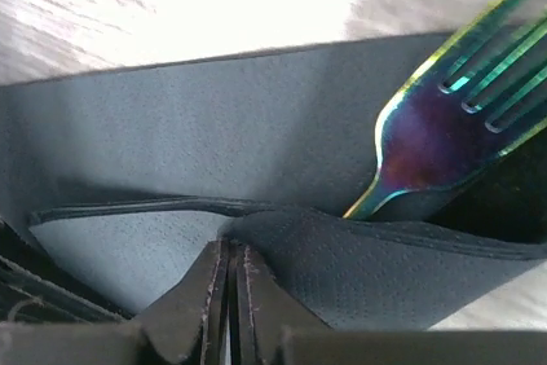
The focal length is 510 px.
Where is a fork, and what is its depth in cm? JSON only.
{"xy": [459, 117], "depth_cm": 10.1}
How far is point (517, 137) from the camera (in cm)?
9.7
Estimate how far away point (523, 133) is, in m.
0.10
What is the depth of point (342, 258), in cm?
12.4
